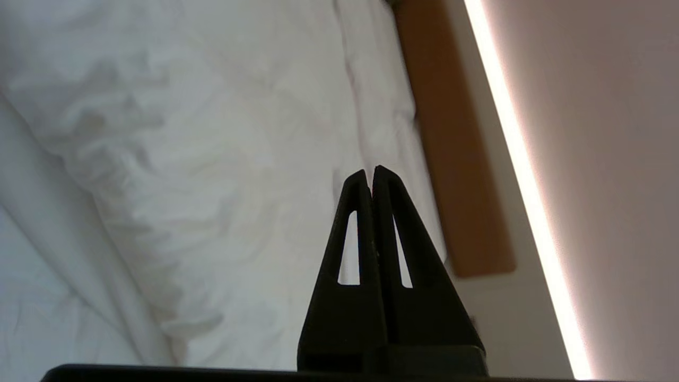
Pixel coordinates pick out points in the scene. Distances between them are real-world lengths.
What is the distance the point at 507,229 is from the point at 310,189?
107.3 cm

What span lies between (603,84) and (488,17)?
552mm

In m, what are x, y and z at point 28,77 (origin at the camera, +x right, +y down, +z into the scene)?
(-0.238, -0.090, 0.259)

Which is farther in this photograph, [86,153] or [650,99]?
[650,99]

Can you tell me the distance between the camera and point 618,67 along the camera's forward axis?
1.304 meters

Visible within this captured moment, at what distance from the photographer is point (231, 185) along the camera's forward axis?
0.392 metres

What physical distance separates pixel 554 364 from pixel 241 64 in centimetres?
154.9

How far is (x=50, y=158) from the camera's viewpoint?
0.300 meters

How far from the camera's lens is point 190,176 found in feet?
1.116

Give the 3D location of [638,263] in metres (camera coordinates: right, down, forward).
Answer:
(1.105, 0.249, 1.268)

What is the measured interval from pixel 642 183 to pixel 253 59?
56.57 inches

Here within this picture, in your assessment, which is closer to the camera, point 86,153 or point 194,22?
point 86,153

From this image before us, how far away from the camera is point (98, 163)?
287 mm

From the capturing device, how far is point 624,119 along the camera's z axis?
129.5 centimetres

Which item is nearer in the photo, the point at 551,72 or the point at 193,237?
the point at 193,237

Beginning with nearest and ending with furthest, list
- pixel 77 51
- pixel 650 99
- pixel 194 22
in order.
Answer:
1. pixel 77 51
2. pixel 194 22
3. pixel 650 99

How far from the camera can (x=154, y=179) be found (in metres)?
0.307

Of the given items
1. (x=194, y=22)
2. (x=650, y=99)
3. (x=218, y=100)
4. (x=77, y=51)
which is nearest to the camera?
(x=77, y=51)

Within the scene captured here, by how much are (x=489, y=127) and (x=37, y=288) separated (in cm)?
158.8

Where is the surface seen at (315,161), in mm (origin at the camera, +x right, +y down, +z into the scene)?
(-60, -81, 805)

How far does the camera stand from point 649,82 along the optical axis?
4.125ft

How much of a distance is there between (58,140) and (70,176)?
3.2 centimetres

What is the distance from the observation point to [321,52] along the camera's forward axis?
1006 mm
